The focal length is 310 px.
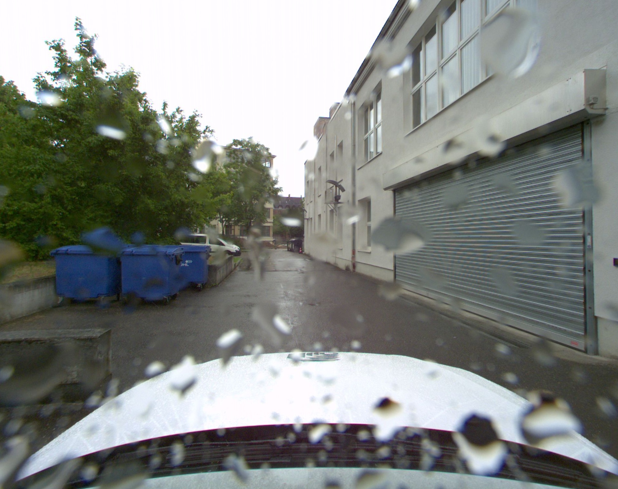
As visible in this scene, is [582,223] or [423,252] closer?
[582,223]

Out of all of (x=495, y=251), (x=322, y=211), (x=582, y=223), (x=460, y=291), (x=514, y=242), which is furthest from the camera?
(x=322, y=211)

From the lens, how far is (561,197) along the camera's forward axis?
15.3ft

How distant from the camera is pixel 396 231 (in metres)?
10.3

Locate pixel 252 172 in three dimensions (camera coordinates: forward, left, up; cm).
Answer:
(3952, 730, 908)

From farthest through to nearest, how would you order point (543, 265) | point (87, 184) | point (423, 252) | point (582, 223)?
point (87, 184) > point (423, 252) > point (543, 265) > point (582, 223)

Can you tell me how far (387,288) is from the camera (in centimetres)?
995

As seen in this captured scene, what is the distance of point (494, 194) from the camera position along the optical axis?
19.7ft

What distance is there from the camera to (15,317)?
18.9 feet

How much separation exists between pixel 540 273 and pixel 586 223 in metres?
1.08

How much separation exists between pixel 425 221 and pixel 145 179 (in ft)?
33.4

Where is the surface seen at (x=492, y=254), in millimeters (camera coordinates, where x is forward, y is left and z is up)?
(6095, -3577, -182)

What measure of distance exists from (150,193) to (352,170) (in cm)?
887

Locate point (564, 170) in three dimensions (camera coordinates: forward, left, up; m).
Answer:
(4.59, -3.78, 1.07)

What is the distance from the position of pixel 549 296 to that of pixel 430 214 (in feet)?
12.3

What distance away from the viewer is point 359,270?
1441 cm

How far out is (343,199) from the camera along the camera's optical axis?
641 inches

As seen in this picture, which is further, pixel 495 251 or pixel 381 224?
pixel 381 224

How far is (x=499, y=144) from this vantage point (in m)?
5.45

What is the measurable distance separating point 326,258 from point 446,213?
1313cm

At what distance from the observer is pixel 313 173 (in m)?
25.3

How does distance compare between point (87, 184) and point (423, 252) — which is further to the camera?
point (87, 184)

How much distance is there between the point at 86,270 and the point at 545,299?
29.1ft
